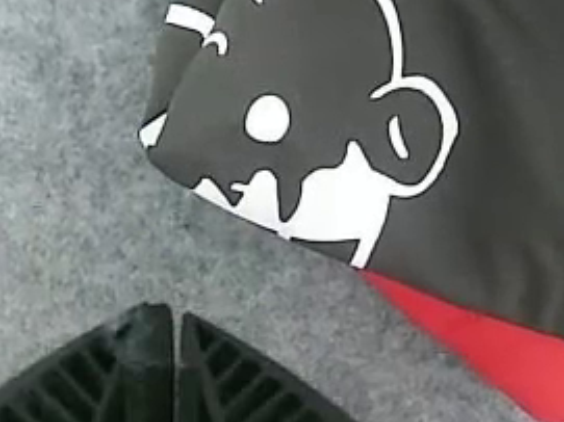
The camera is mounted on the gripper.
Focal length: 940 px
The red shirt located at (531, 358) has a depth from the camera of 253 millimetres.
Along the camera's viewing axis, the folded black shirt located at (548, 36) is 217 millimetres out.
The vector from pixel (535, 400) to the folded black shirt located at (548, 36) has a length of 101 millimetres.
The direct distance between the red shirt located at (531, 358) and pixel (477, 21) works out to 91 millimetres.
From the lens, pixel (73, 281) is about 259 millimetres away.
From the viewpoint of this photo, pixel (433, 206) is 225 millimetres away.
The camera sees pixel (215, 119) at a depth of 213 millimetres.
